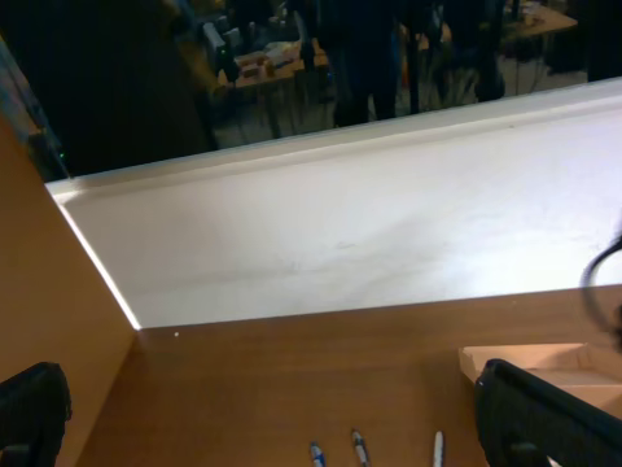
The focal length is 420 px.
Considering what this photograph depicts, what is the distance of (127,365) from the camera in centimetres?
89.5

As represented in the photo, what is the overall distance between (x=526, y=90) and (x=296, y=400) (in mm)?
681

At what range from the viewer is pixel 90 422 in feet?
2.544

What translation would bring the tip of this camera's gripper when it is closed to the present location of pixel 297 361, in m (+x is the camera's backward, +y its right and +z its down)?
(-0.734, -0.020, 0.217)

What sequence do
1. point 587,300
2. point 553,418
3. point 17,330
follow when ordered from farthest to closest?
point 587,300, point 17,330, point 553,418

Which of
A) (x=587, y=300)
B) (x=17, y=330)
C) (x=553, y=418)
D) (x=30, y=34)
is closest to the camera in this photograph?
(x=553, y=418)

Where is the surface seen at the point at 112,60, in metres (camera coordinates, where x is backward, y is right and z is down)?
(-0.742, -0.365, -0.318)

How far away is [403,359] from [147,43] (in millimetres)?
740

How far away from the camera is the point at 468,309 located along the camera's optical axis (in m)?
0.866

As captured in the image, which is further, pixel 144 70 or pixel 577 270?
pixel 577 270

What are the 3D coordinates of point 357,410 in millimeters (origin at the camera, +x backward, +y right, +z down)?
(-723, 77, 302)

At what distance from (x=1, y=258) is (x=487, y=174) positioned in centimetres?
81.3

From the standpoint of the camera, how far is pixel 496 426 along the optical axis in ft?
0.297

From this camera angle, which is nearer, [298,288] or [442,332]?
[442,332]

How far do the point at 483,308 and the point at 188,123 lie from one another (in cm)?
68.5

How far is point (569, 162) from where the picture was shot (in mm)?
714

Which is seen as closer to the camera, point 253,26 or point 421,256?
point 253,26

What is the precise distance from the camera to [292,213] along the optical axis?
784 millimetres

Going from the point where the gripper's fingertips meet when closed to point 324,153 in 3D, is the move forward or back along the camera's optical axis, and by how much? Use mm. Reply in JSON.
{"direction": "forward", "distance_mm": 624}

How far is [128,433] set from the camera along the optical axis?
0.755 metres

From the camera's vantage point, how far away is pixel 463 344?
2.618ft

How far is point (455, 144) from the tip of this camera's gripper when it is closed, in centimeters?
67.6

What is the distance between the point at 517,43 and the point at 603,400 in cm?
56.1

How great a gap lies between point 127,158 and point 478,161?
0.665 m

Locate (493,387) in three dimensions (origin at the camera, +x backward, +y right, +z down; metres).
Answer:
(-0.092, 0.039, 0.033)

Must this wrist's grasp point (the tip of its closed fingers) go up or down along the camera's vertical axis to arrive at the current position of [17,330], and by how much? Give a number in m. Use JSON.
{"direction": "down", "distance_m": 0.124}

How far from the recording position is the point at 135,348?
3.068 feet
